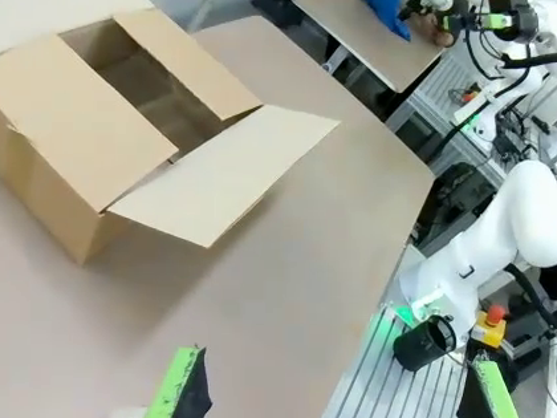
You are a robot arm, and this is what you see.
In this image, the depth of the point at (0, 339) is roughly 42.0 centimeters.
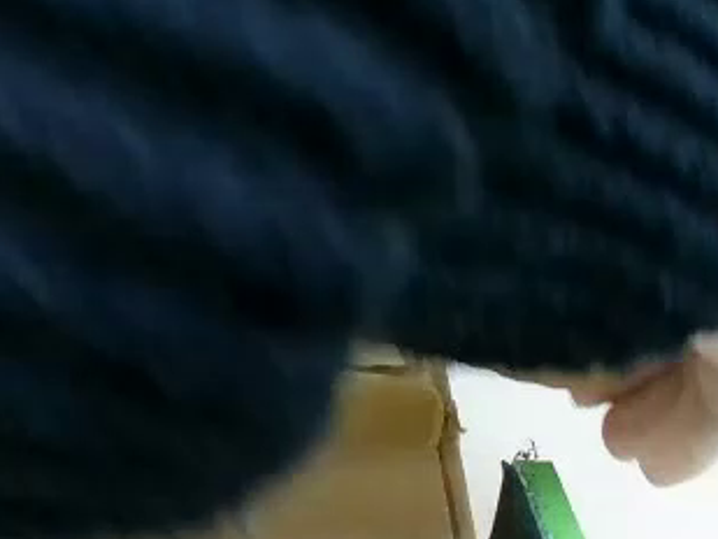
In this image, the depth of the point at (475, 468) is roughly 30.3 centimeters.
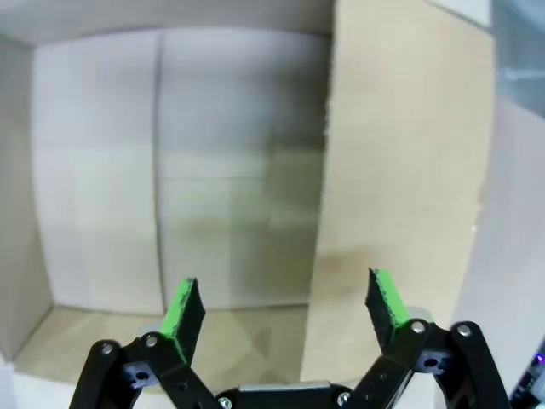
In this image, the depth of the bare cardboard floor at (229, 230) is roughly 25.8 centimeters.
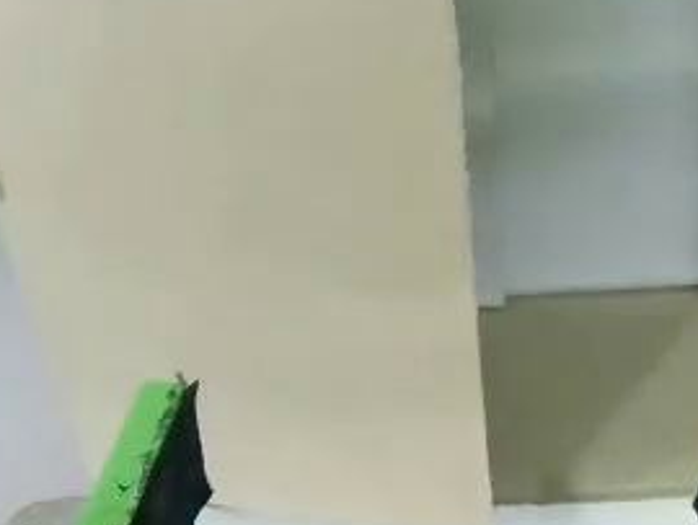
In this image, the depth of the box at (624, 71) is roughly 29.7 centimeters.
